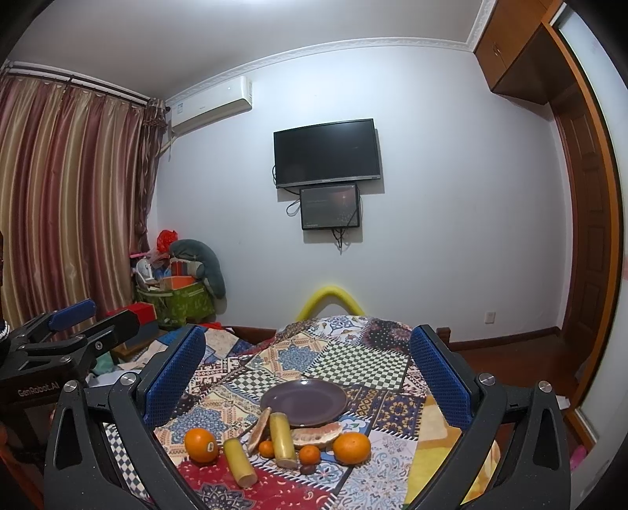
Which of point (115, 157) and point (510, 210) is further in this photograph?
point (115, 157)

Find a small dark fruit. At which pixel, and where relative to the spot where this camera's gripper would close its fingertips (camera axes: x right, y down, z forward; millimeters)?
(307, 468), offset (-1, 298, 154)

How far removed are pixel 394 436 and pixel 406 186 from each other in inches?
59.02

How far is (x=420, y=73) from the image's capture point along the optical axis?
4.281 ft

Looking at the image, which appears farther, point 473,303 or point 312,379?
point 473,303

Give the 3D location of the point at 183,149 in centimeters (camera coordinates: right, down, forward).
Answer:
(-117.2, -105.0, 192.5)

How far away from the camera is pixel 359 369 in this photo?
626 millimetres

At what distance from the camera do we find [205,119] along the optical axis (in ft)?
5.855

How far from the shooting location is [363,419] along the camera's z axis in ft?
1.344

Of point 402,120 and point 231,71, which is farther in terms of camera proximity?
point 231,71

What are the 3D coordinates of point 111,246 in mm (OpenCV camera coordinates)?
(-1556, -109, 1471)

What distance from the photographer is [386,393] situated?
0.486m

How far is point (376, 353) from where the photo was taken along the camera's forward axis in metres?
0.705

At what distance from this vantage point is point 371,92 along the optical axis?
1.443m

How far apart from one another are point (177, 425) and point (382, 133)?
6.024 feet

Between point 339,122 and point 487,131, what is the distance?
3.751 feet

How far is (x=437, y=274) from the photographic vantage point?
1.514 meters

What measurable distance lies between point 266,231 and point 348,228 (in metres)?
0.615
